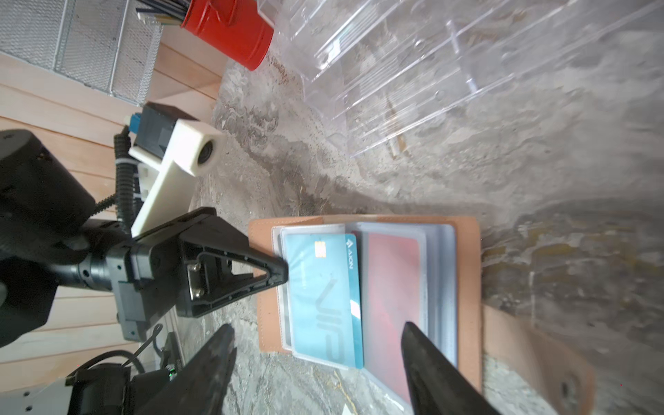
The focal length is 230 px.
In a straight line, how far is the teal credit card located at (321, 257) from the fingertips? Tell me briefly. That's about 2.4 inches.
